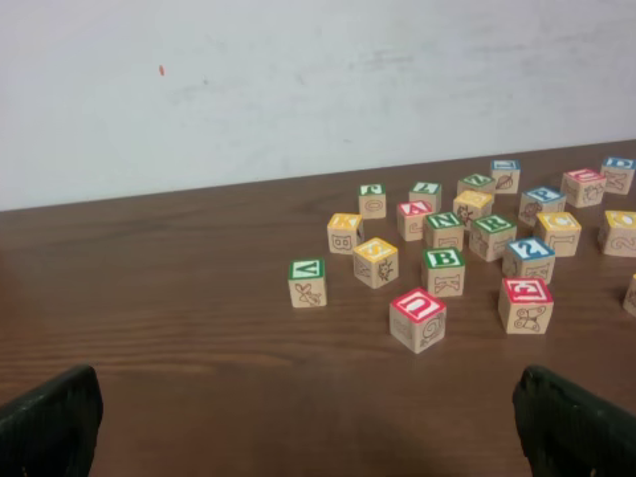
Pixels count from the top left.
If we only count the gripper's forward direction, how far is the bare-wood cube located at [526, 300] from the fingertips? 185 millimetres
The bare-wood cube located at [526, 300] left of the gripper? Return a boolean. False
